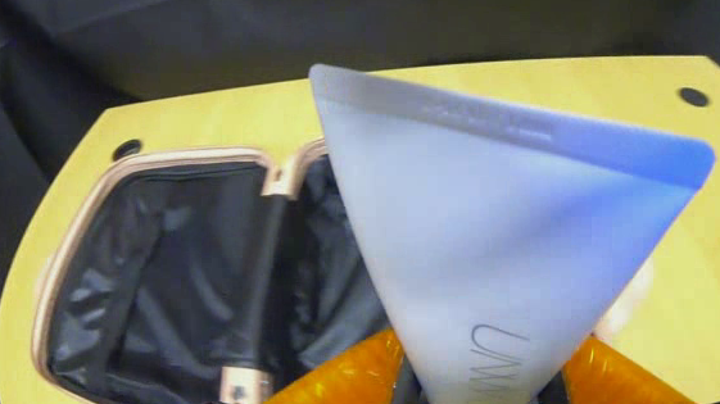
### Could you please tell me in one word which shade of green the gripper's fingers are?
Orange.

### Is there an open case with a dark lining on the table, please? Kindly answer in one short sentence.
Yes, an open case with a dark lining is on the table.

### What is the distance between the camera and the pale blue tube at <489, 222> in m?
0.057 m from the camera.

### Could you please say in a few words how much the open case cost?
Sorry, the photo can't show that.

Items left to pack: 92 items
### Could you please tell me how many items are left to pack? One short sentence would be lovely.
There are 92 items left to pack.

